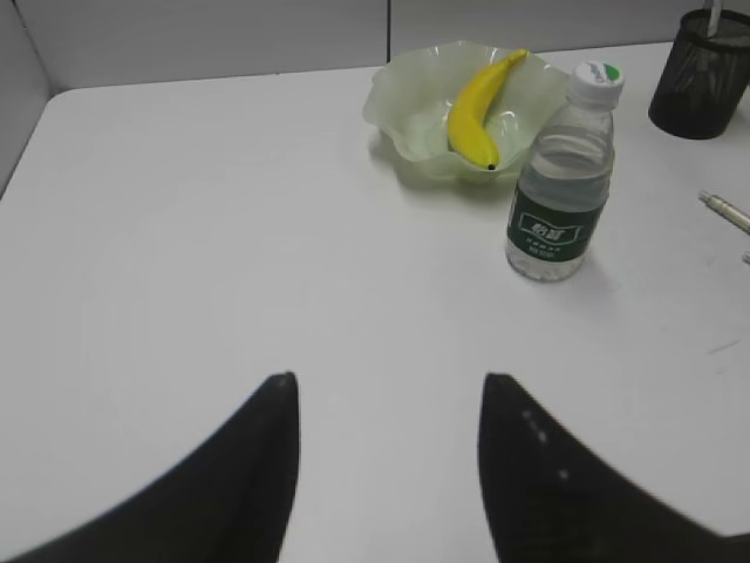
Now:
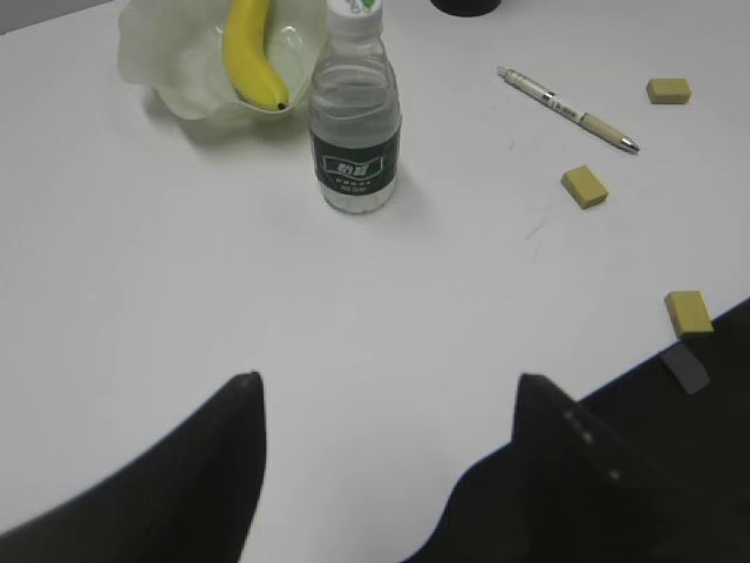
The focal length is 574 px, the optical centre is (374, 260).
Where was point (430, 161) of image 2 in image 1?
[620, 252]
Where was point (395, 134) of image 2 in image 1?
[598, 209]
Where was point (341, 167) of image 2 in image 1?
[536, 227]
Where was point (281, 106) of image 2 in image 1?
[491, 167]
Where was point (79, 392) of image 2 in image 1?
[255, 355]
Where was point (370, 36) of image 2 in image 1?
[605, 107]
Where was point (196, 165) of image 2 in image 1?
[399, 204]
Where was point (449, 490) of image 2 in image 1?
out of view
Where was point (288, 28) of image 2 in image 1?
[508, 113]
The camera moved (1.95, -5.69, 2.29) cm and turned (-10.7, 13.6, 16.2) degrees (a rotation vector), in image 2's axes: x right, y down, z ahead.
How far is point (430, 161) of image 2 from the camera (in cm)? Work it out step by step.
In image 1: (620, 252)
Lens distortion: small
Without the rotation = (620, 252) rotated by (10.7, -13.6, -16.2) degrees = (451, 101)
Shift in y = 101 - 161 = -60 px
Pixels from centre = 101 - 260 = -159 px
Depth = (focal length * move down - pixels from centre * move ahead) / shift = (574 * (-5.69) - (-159) * 2.29) / (-60) = (-3266.06 - (-364.11)) / (-60) = -2901.95 / (-60) = 48.4 cm
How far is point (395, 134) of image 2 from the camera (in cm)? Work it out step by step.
In image 1: (598, 209)
Lens distortion: small
Without the rotation = (598, 209) rotated by (10.7, -13.6, -16.2) degrees = (422, 63)
Shift in y = 63 - 134 = -71 px
Pixels from centre = 63 - 260 = -197 px
Depth = (focal length * move down - pixels from centre * move ahead) / shift = (574 * (-5.69) - (-197) * 2.29) / (-71) = (-3266.06 - (-451.13)) / (-71) = -2814.93 / (-71) = 39.6 cm
